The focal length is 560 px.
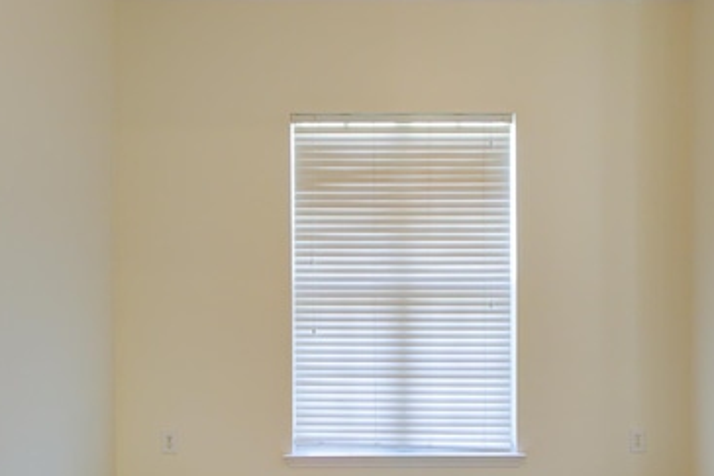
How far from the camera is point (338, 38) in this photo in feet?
10.2

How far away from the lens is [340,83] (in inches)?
121

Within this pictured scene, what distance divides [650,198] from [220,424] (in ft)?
8.38

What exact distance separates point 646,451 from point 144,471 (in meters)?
2.65

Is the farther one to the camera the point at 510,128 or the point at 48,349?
the point at 510,128

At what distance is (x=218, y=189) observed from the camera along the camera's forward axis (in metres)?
3.08

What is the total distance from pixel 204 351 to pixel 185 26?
5.57 ft

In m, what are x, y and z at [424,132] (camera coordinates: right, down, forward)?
(0.38, -0.55, 3.04)

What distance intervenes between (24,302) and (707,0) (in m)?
3.39

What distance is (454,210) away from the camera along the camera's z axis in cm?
298

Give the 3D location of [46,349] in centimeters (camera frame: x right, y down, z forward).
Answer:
(-131, 49, 251)

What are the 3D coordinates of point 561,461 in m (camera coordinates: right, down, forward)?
(1.08, 1.18, 2.72)

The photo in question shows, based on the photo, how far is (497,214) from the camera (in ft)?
9.66

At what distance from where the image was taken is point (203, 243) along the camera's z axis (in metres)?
3.05

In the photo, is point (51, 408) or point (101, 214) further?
point (101, 214)

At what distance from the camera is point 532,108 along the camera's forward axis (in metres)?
2.95

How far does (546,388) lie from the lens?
2771 mm

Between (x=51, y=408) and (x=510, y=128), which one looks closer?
(x=51, y=408)

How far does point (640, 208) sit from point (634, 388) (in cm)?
95

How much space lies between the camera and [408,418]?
2.89 m

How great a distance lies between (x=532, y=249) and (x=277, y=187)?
4.52ft
